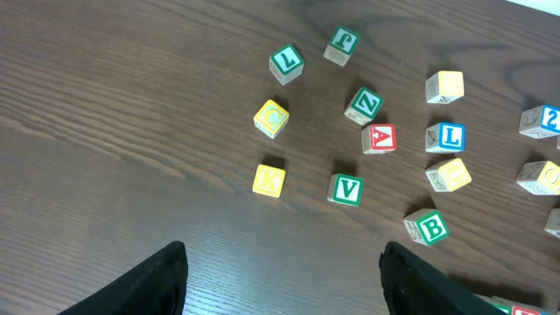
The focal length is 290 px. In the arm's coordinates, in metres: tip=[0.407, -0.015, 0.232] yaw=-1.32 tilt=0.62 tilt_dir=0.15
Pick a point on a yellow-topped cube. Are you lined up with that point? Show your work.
Yellow-topped cube: at (448, 174)
Going straight down, the gripper lands at: (266, 219)
Gap right in the picture ≈ 0.203 m
Gap up in the picture ≈ 0.052 m
Picture right, in the arm's axes = (cos(yaw), sin(yaw)) = (cos(-1.32), sin(-1.32)) = (0.248, -0.969)
Picture up, in the arm's axes = (-sin(yaw), cos(yaw)) = (0.969, 0.248)
Move = gap right × picture right + gap up × picture up = 0.203 × (0.248, -0.969) + 0.052 × (0.969, 0.248) = (0.101, -0.184) m
New position = tip + move = (0.407, -0.015) + (0.101, -0.184) = (0.508, -0.199) m
Length of the move = √(0.101² + (-0.184)²) = 0.210 m
Lined up (within 0.02 m)? 0.210 ≥ 0.02, so no
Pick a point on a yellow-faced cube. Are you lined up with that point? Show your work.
Yellow-faced cube: at (269, 178)
Going straight down, the gripper lands at: (266, 219)
Gap right in the picture ≈ 0.001 m
Gap up in the picture ≈ 0.046 m
Picture right, in the arm's axes = (cos(yaw), sin(yaw)) = (cos(-1.32), sin(-1.32)) = (0.248, -0.969)
Picture up, in the arm's axes = (-sin(yaw), cos(yaw)) = (0.969, 0.248)
Move = gap right × picture right + gap up × picture up = 0.001 × (0.248, -0.969) + 0.046 × (0.969, 0.248) = (0.045, 0.010) m
New position = tip + move = (0.407, -0.015) + (0.045, 0.010) = (0.452, -0.005) m
Length of the move = √(0.045² + 0.010²) = 0.046 m
Lined up (within 0.02 m)? 0.046 ≥ 0.02, so no
